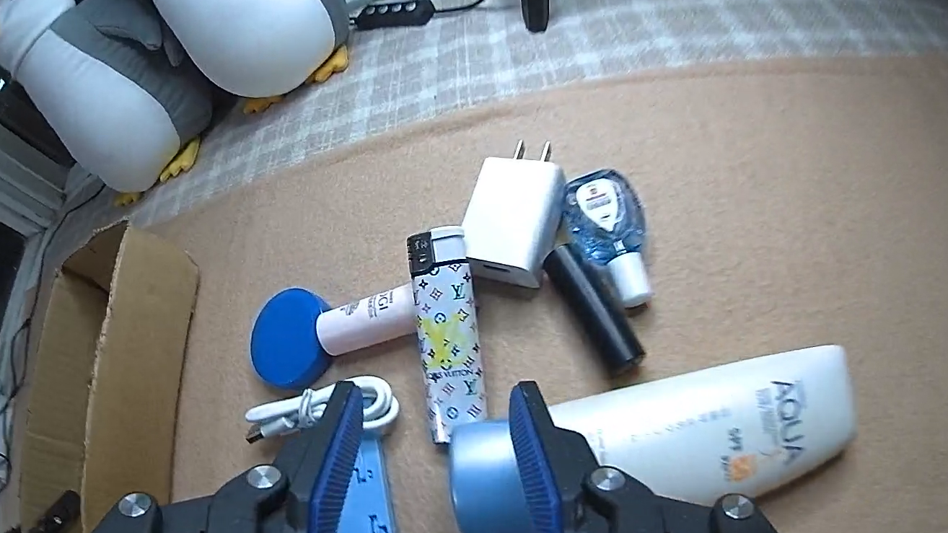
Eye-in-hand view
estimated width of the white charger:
1.5 in
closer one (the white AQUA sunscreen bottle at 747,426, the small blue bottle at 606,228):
the white AQUA sunscreen bottle
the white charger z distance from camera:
6.7 in
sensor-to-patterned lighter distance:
6.6 in
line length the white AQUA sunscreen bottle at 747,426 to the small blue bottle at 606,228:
3.5 in
